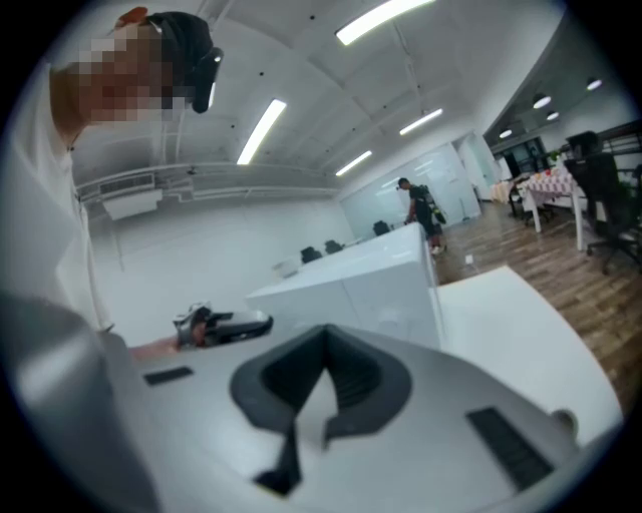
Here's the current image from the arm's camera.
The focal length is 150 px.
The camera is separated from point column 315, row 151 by 4.2m.
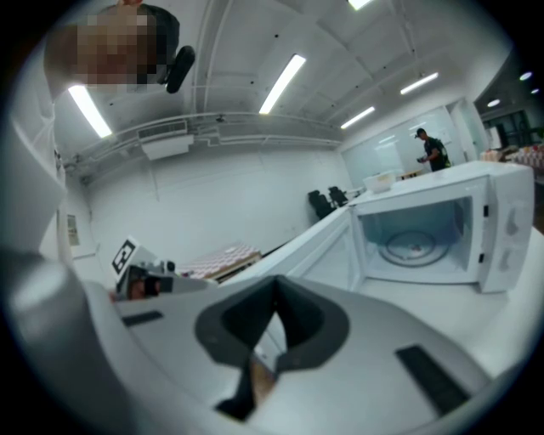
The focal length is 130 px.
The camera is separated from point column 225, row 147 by 3.0m.
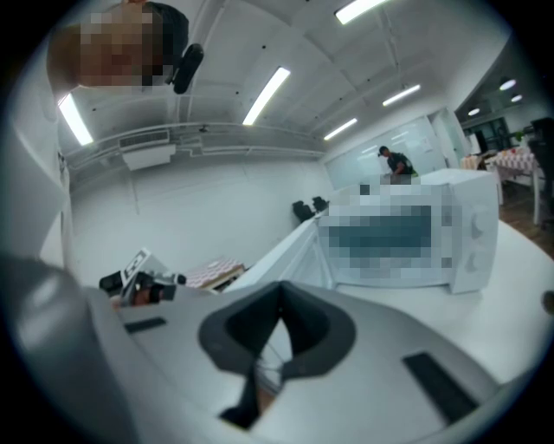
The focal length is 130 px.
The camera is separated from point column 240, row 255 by 2.9m.
